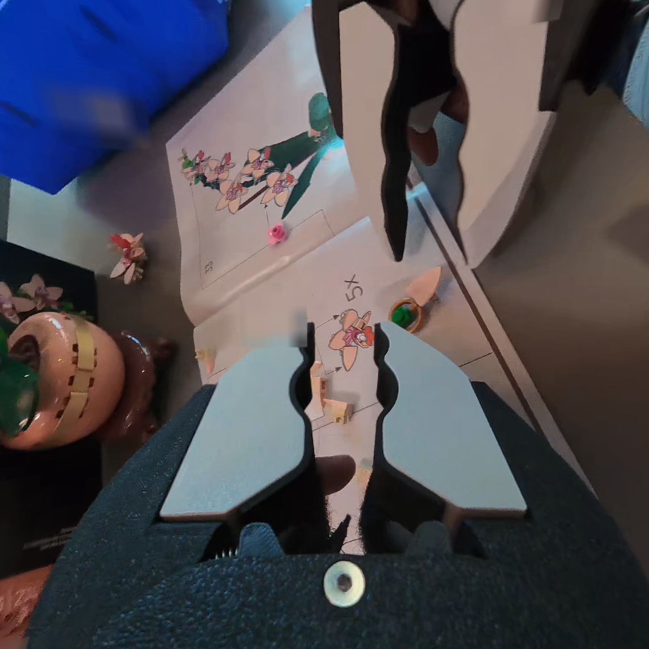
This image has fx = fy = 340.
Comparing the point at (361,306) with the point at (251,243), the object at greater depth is the point at (251,243).
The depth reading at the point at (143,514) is 6 cm.
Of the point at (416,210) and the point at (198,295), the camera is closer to the point at (416,210).
